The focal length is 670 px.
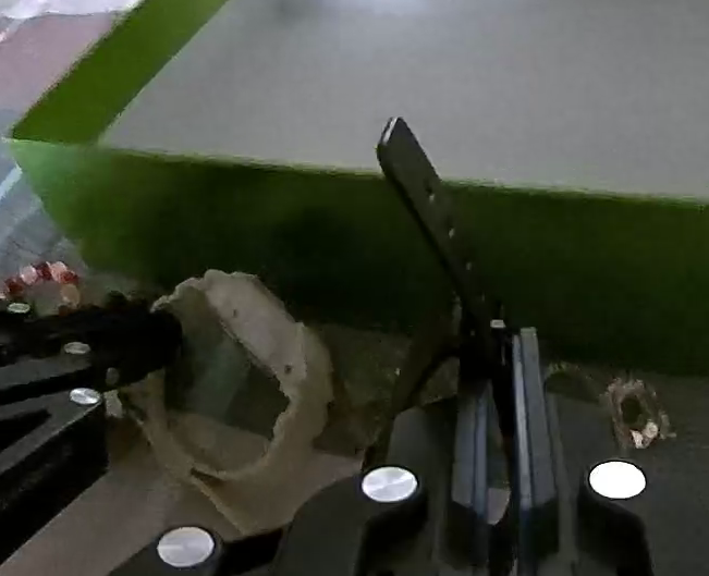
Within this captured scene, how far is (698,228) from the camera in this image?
0.444 ft

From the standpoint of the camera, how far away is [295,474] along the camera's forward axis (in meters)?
0.195

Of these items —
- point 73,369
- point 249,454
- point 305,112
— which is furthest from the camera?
point 305,112

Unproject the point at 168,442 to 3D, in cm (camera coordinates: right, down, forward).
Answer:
(-6.1, 5.0, 20.8)

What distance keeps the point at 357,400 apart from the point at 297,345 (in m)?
0.035

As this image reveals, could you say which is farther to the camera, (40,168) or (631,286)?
(40,168)

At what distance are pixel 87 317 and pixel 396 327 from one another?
97 mm

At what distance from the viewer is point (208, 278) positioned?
0.658ft

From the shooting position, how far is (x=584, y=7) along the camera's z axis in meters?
0.265

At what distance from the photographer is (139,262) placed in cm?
25.3

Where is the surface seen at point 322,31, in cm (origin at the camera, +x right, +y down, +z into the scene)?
(-1.8, -12.3, 30.9)

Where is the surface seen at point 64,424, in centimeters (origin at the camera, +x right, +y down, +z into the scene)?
(-5.8, 2.8, 12.4)

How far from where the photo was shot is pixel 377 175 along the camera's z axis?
162 millimetres

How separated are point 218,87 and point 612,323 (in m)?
0.214

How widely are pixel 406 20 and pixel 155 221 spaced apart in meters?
0.157

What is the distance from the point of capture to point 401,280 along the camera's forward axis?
194mm

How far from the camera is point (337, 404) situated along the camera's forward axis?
0.692 ft

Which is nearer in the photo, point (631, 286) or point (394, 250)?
point (631, 286)

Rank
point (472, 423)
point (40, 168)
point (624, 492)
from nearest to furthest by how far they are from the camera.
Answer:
1. point (624, 492)
2. point (472, 423)
3. point (40, 168)

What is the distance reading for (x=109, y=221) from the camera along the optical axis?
0.239 metres

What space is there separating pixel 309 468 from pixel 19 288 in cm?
17.6

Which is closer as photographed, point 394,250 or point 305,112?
point 394,250
